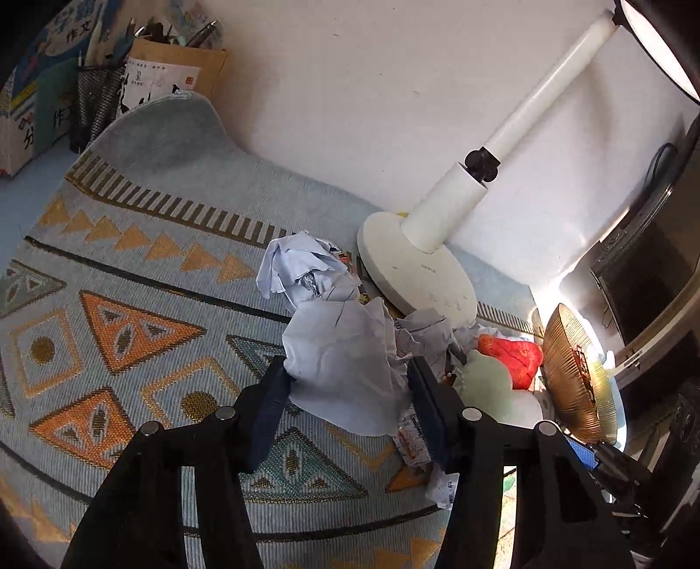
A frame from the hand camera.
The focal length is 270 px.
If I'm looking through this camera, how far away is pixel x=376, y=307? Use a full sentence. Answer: The camera is separated from pixel x=376, y=307 by 0.107 m.
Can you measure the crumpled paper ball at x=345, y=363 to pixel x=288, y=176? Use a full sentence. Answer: The direct distance between the crumpled paper ball at x=345, y=363 and pixel x=288, y=176 works out to 0.238 m.
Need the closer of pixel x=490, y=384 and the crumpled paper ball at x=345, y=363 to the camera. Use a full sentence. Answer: Between pixel x=490, y=384 and the crumpled paper ball at x=345, y=363, the one that comes first in depth is the crumpled paper ball at x=345, y=363.
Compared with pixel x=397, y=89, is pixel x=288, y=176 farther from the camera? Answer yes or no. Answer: Yes
